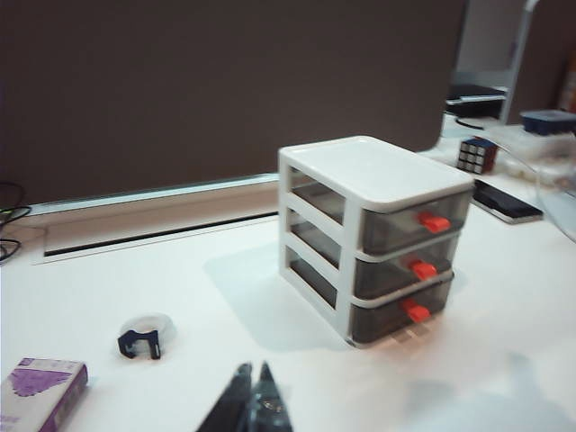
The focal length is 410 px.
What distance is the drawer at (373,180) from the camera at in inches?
14.5 inches.
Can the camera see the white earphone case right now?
No
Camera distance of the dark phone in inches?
27.7 inches from the camera.
